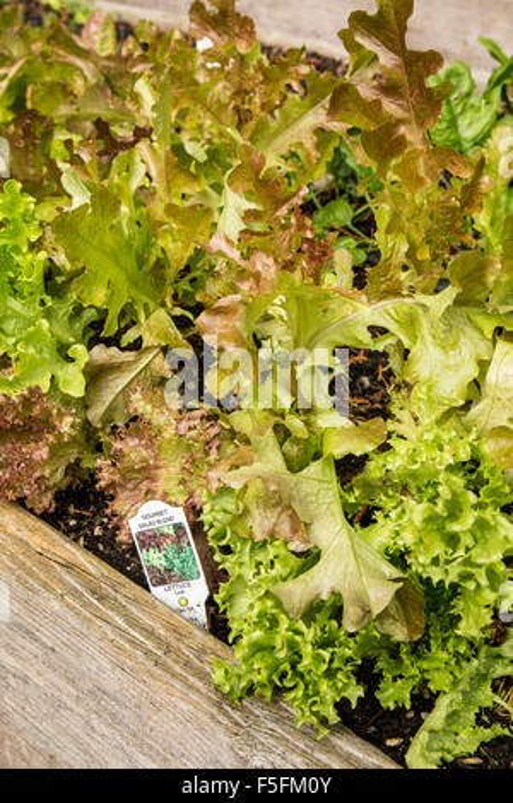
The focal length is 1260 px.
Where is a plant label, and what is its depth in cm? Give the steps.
Location: (171, 559)
Endpoints: (147, 503), (200, 626)
Apparent size = sqrt((200 - 147)^2 + (626 - 503)^2) = 134 px
True size ≈ 7.6 cm
Distance from the camera = focal length * true size / apparent size = 1260 * 7.6 / 134 = 71.5 cm
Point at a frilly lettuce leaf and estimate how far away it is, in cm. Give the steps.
Location: (336, 549)
Endpoints: (253, 441), (404, 639)
Apparent size = sqrt((404 - 253)^2 + (639 - 441)^2) = 249 px
True size ≈ 12.7 cm
Distance from the camera = focal length * true size / apparent size = 1260 * 12.7 / 249 = 64.3 cm
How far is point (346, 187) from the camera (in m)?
0.898
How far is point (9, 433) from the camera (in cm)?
75.1
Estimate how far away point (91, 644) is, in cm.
69.6
